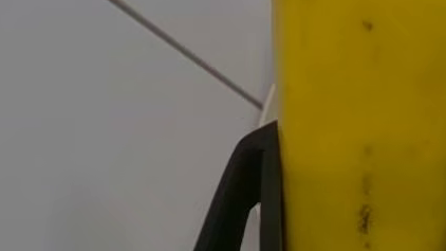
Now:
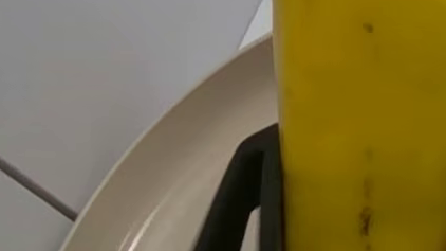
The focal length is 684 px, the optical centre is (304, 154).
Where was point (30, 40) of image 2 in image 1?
out of view
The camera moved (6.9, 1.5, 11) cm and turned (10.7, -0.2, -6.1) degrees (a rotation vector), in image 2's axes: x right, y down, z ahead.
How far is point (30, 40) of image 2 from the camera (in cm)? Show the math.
Same point in image 1: out of view, so can't triangulate
Depth ≈ 27.7 cm
